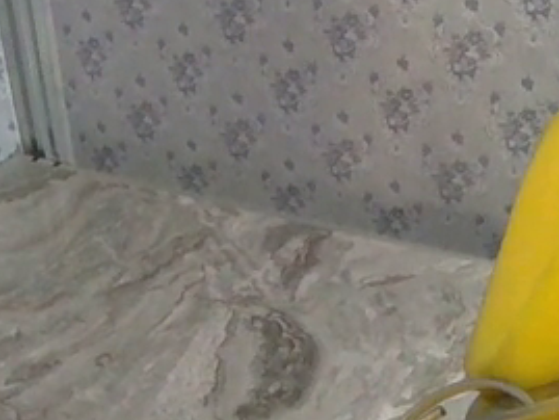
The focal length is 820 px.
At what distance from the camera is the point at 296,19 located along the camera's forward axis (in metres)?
0.774

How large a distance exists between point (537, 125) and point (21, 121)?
0.569 meters

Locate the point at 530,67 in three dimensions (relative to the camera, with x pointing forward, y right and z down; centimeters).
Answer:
(70.0, 22.1, -12.5)

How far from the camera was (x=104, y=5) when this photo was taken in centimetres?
85.9

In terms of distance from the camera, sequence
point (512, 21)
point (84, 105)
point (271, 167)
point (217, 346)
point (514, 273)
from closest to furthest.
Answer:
point (514, 273) → point (217, 346) → point (512, 21) → point (271, 167) → point (84, 105)

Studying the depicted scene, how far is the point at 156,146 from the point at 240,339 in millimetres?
345

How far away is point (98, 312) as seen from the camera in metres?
0.675

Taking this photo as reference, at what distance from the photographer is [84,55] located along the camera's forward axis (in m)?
0.902

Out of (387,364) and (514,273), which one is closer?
(514,273)

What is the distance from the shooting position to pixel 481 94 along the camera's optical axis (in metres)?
0.732

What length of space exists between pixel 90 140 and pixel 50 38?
0.123m

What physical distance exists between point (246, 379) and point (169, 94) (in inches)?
15.04

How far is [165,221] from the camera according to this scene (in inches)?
31.05

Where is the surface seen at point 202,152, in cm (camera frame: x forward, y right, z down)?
(90.1, -8.3, -6.3)

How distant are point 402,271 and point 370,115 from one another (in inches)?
6.54

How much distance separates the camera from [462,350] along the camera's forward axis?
62.4 cm

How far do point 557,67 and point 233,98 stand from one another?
0.329 meters

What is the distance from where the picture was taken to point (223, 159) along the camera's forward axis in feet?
2.925

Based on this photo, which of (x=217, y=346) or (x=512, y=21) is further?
(x=512, y=21)

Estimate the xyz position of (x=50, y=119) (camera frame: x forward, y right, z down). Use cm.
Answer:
(95.1, -25.9, -10.4)

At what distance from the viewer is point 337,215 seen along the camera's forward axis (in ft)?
2.830

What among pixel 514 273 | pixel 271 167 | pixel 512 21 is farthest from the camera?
pixel 271 167
